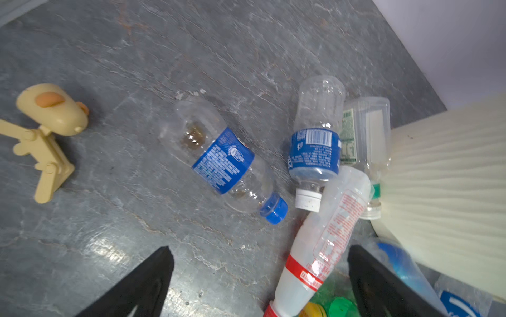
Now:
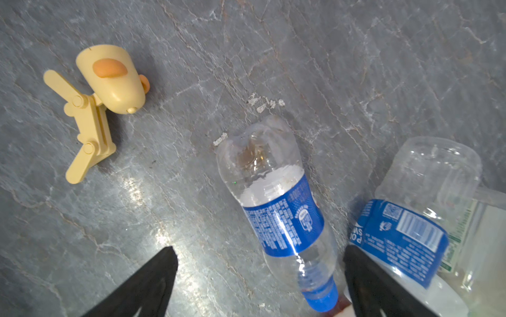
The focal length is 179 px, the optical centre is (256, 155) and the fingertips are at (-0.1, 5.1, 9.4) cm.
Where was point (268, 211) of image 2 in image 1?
[208, 158]
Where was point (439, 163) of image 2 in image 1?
[317, 91]
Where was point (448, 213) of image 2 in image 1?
[330, 120]
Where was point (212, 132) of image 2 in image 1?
[155, 130]
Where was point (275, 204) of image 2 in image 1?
[211, 150]
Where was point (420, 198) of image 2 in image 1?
[313, 118]
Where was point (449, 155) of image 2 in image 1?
[321, 84]
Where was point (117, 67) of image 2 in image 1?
[55, 97]
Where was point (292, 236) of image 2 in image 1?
[231, 168]
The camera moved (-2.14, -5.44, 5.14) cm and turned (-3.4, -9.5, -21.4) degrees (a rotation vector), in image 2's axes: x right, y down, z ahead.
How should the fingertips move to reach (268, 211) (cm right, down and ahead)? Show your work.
Same point in image 1: (208, 158)
Lens distortion: small
With the camera's turn undone = (208, 158) rotated by (3.4, 9.5, 21.4) degrees = (242, 136)
Shift in y = 136 - 211 = -75 px
Pixels from centre = 136 - 155 = -19 px
Depth = (focal length * move down - pixels from centre * move ahead) / shift = (179 * (-5.44) - (-19) * 5.14) / (-75) = (-973.76 - (-97.66)) / (-75) = -876.1 / (-75) = 11.7 cm
Right of the camera: about 0.8 cm
Down from the camera: about 3.4 cm
From the fingertips = (right, down, depth) - fingertips = (0.8, 3.4, 11.7) - (-0.1, 5.1, 9.4) = (0.9, -1.7, 2.3) cm
If I closed now, would that point be between the fingertips? no
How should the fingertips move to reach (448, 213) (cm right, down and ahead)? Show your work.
Same point in image 1: (330, 120)
Lens distortion: small, but non-square pixels can throw off triangulation
Depth: about 14.8 cm
Right of the camera: about 16.0 cm
Down from the camera: about 4.5 cm
From the fingertips = (right, down, depth) - fingertips = (16.0, 4.5, 14.8) - (-0.1, 5.1, 9.4) = (16.1, -0.6, 5.4) cm
If I closed now, would that point be between the fingertips? no
